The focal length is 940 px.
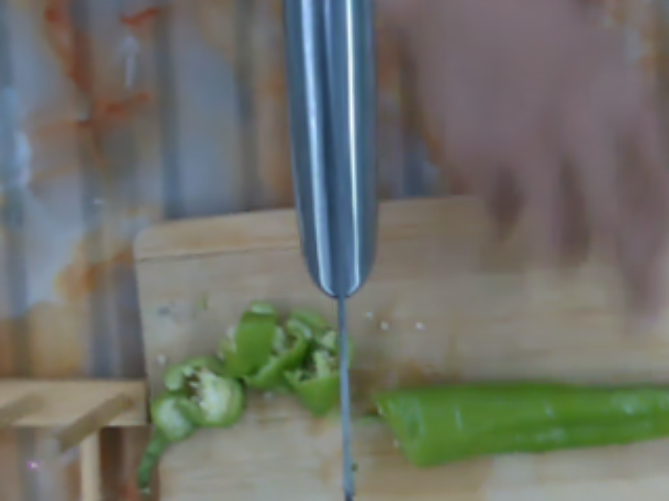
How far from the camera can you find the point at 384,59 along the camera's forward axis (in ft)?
1.514

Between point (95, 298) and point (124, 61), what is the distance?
11.8 cm

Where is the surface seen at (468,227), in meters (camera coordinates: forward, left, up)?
(0.442, -0.063, 0.011)

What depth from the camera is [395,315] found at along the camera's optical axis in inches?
17.51

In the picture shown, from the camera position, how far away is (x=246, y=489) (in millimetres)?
451

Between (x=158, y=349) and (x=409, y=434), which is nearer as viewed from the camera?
(x=409, y=434)

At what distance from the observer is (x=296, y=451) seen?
44.9 centimetres

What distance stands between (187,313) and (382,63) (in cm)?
15.3

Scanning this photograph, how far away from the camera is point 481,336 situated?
44.1 cm

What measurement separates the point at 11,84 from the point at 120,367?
15.0 centimetres

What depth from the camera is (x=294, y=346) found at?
430mm

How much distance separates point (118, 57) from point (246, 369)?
6.62 inches

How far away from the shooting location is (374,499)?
44.4 centimetres

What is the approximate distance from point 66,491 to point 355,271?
361 mm

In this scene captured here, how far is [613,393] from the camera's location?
424mm

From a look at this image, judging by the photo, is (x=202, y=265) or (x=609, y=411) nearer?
(x=609, y=411)

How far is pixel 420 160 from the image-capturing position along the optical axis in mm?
460

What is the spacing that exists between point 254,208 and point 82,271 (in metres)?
0.092

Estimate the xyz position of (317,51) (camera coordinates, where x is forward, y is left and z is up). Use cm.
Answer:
(15.5, 0.3, 3.2)

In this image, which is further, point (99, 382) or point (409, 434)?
point (99, 382)

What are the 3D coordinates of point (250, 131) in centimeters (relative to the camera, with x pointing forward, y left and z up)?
(46.7, 4.1, 5.8)
